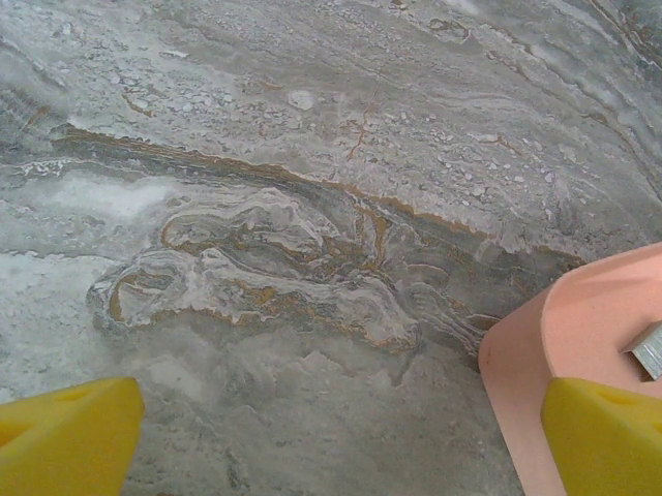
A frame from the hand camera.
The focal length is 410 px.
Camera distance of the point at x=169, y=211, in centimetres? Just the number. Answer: 13.8
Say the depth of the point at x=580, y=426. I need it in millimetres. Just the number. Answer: 79
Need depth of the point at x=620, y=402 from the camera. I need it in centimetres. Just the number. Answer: 7.6
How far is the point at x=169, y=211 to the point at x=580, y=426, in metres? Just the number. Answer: 0.130
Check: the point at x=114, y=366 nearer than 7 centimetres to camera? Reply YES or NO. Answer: NO
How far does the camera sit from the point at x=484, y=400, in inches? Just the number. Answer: 5.4
